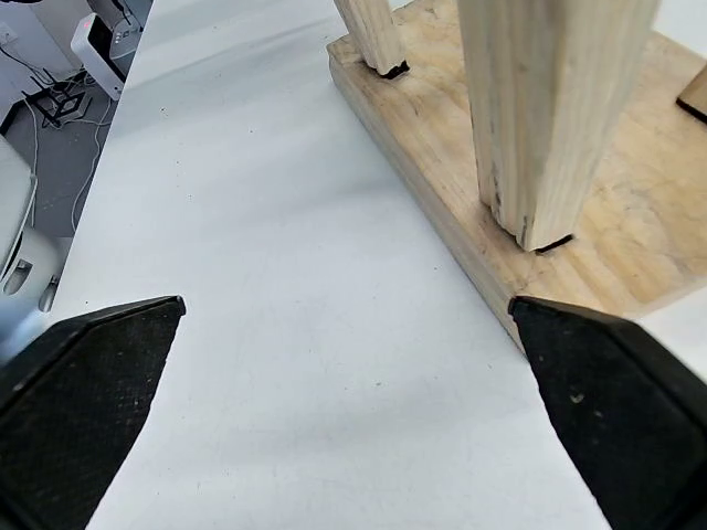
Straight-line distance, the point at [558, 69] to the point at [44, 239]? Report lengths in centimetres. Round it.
about 31 centimeters
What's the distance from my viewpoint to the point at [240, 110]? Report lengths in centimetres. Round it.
about 27 centimeters
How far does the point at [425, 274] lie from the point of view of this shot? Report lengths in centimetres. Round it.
about 16 centimeters
